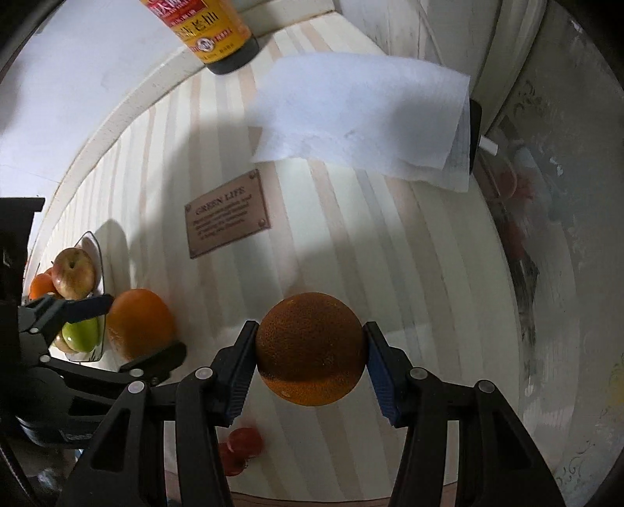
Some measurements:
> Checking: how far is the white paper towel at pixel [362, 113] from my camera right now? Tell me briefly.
12.7 cm.
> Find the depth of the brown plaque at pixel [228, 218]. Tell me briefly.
Depth: 16.9 cm.
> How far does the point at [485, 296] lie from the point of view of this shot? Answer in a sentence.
It's 11.9 cm away.
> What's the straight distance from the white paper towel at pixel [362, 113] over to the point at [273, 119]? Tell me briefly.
Best guess: 6.1 cm.
